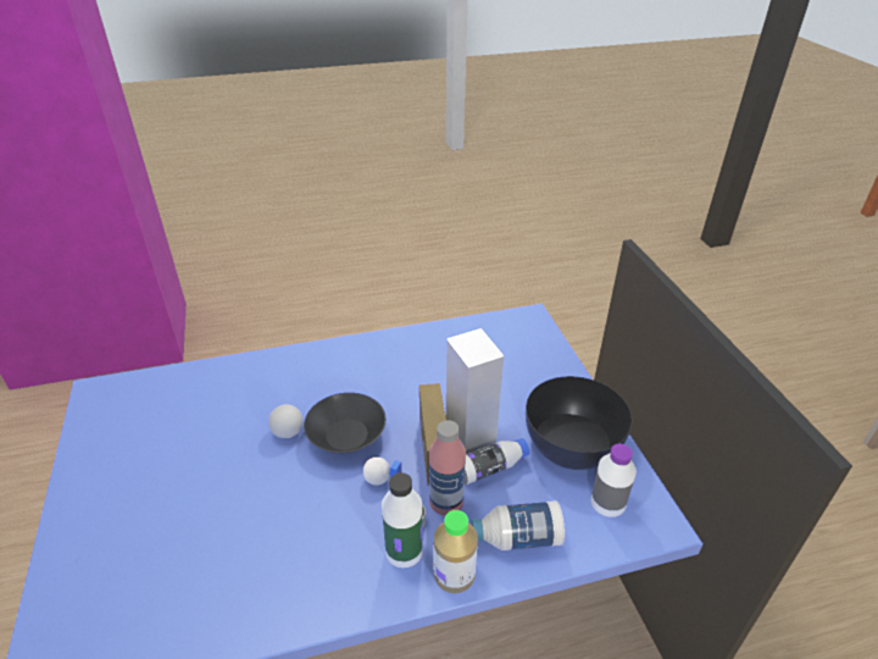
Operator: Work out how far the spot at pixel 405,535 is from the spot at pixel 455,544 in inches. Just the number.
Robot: 3.0
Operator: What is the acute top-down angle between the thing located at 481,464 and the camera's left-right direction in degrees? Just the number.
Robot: 26
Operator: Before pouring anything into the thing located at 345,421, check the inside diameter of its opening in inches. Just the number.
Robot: 5.2
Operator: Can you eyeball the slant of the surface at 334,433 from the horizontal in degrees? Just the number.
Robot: 1
